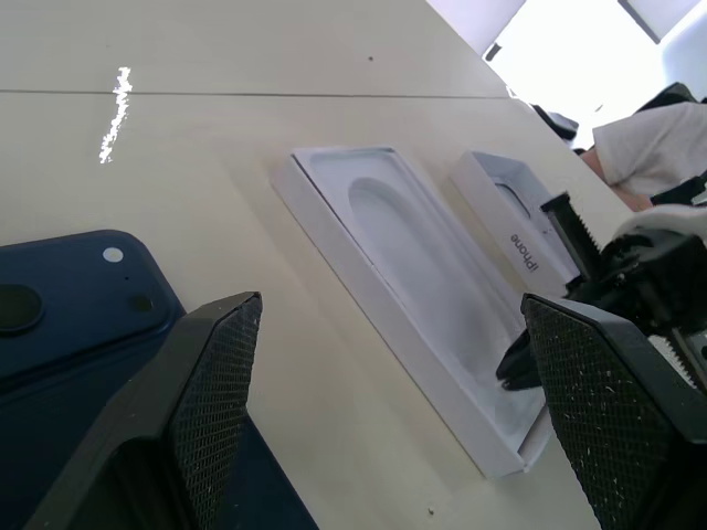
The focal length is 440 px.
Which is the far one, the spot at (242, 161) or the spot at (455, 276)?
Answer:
the spot at (455, 276)
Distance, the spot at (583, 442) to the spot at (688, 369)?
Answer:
approx. 0.156 metres
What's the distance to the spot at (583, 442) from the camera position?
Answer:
approx. 0.077 metres
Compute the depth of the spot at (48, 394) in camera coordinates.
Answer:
approx. 0.110 metres
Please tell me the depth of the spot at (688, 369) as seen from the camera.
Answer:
approx. 0.190 metres
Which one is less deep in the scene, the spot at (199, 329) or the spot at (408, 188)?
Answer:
the spot at (199, 329)
